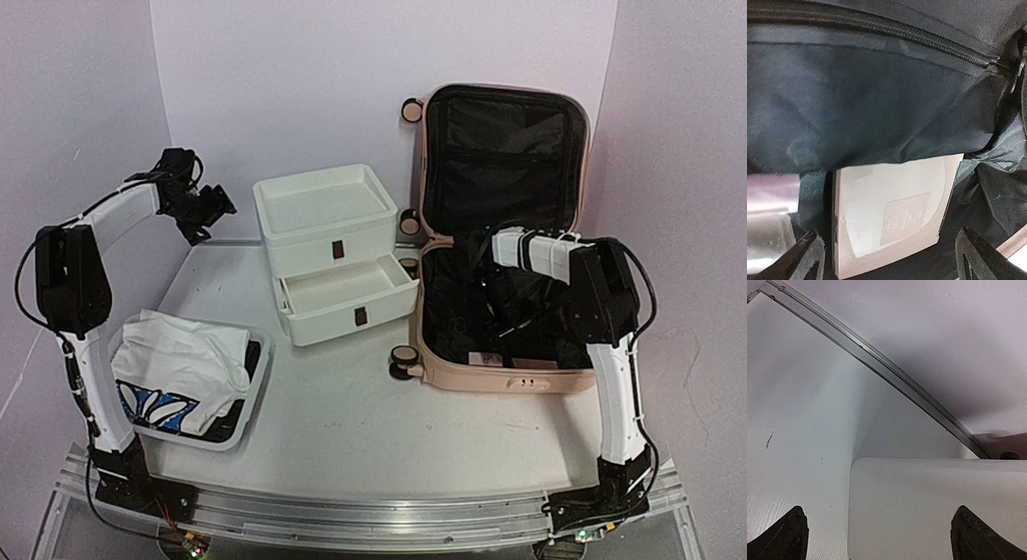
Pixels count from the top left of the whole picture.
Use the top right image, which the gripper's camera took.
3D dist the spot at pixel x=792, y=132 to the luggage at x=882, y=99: 1.4 in
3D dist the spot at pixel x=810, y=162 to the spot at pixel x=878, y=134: 1.2 in
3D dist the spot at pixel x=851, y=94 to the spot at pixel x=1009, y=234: 9.1 in
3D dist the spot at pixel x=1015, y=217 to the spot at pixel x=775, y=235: 9.2 in
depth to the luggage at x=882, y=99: 3.0 in
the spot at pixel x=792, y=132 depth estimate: 2.6 in
